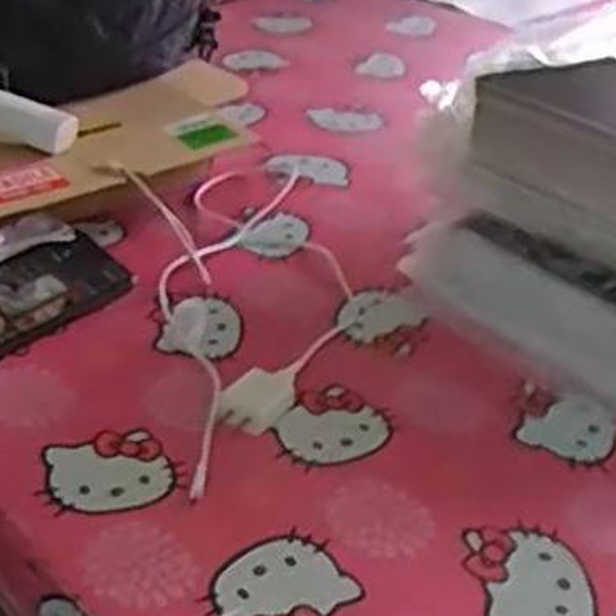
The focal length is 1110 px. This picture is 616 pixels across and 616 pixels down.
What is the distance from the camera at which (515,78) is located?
797mm

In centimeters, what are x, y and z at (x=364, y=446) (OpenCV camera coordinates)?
(3.8, 9.3, 74.9)

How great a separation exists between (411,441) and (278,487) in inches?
4.24

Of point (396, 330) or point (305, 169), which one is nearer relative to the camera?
point (396, 330)

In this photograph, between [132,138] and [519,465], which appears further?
[132,138]

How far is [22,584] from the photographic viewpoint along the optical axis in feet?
2.21

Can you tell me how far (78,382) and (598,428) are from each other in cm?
36.2

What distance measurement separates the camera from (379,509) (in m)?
0.70

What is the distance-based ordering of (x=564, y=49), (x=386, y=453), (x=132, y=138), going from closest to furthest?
1. (x=386, y=453)
2. (x=564, y=49)
3. (x=132, y=138)

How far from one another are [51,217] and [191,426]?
0.22 metres

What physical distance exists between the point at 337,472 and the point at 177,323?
7.22 inches

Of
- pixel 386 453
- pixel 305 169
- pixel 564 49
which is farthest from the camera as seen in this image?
pixel 305 169

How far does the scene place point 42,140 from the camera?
90.2 centimetres

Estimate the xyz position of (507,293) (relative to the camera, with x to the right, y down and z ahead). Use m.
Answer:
(0.150, -0.011, 0.847)

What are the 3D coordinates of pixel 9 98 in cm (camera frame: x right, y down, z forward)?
(-25.1, -17.6, 91.9)

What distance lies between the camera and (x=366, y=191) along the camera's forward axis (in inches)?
40.95

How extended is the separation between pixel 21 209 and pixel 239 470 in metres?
0.29

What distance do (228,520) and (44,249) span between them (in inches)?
11.58

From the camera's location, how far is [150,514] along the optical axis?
68.1cm

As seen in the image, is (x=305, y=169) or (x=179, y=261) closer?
(x=179, y=261)

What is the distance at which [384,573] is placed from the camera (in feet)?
2.16

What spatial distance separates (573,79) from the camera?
2.643 feet

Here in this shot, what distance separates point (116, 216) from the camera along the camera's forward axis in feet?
3.24
